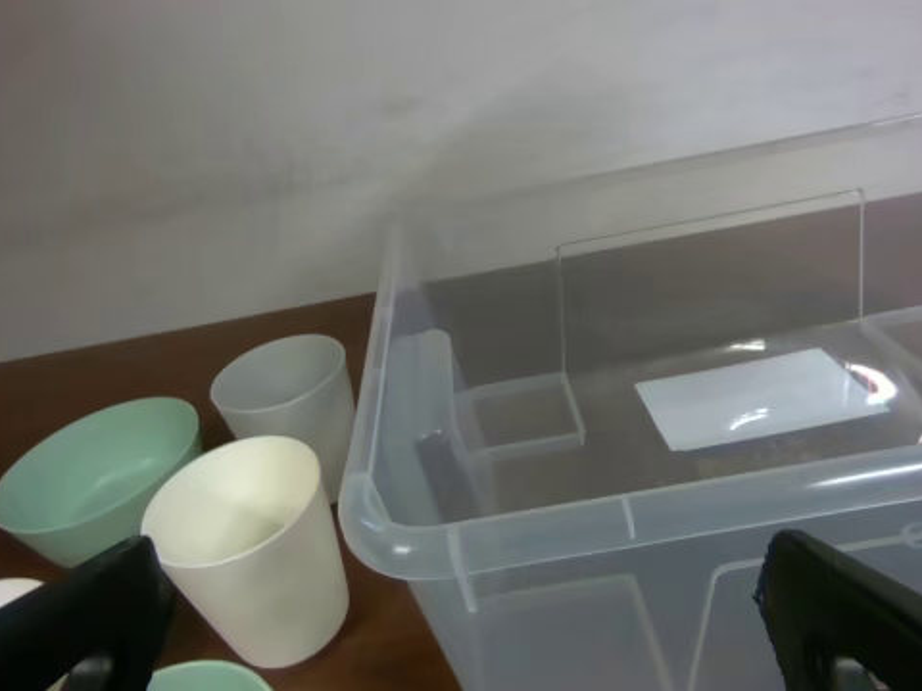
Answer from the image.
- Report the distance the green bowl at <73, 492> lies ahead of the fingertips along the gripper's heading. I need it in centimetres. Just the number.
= 24.8
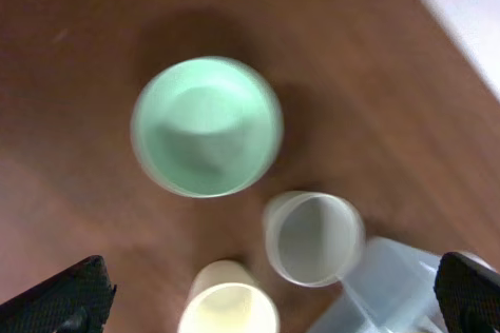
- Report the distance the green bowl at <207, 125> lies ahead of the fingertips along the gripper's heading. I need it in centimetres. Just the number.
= 24.1
